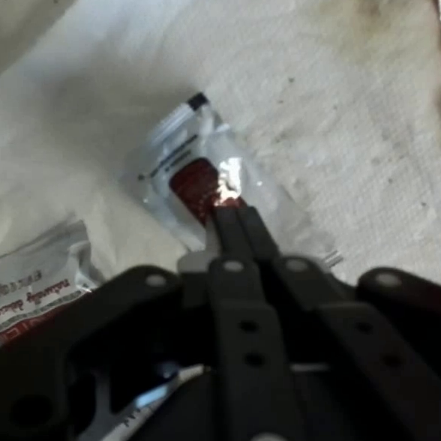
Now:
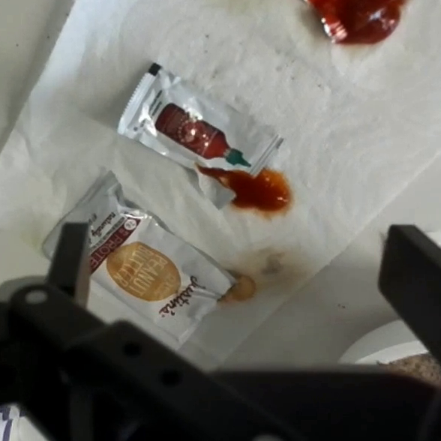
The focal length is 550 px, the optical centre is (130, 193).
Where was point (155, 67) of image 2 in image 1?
[199, 99]
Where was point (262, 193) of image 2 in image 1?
hidden
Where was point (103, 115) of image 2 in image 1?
[99, 140]
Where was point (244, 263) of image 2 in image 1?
hidden
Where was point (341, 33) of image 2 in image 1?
out of view
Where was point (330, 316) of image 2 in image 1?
out of view
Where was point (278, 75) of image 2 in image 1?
[371, 170]
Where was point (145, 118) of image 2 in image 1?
[159, 167]
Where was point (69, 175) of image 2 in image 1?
[21, 205]
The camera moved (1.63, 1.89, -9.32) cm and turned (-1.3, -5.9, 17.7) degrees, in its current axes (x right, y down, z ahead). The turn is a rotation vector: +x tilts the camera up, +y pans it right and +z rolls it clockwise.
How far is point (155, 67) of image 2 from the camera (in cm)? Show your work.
In image 1: (199, 99)
Lens distortion: small
With the camera's turn undone = (199, 99) rotated by (1.3, 5.9, -17.7) degrees = (222, 59)
Disparity in x = 222 − 155 = 67 px
Pixels from centre = 222 − 130 = 92 px
Depth = (focal length × move right − pixels from centre × move ahead) / disparity = (550 × 1.63 − 92 × (-9.32)) / 67 = (896.5 − (-857.44)) / 67 = 1753.94 / 67 = 26.2 cm
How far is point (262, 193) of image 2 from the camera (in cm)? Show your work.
In image 1: hidden, so can't triangulate
Depth by eye ≈ 28.2 cm
